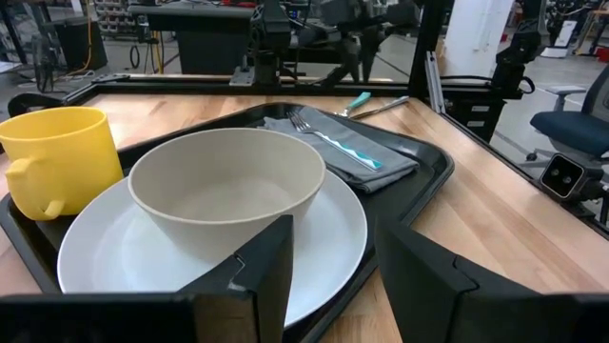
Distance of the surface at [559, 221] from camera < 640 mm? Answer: Yes.
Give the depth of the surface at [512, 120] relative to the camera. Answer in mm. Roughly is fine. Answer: Roughly 3021 mm.
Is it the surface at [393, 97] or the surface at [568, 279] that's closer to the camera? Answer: The surface at [568, 279].
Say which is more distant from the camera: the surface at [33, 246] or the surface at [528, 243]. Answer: The surface at [528, 243].
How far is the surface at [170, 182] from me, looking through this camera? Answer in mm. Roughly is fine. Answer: Roughly 302 mm.
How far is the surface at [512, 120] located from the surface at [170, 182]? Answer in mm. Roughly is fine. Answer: Roughly 3516 mm.
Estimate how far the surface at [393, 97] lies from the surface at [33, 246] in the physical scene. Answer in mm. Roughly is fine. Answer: Roughly 715 mm.
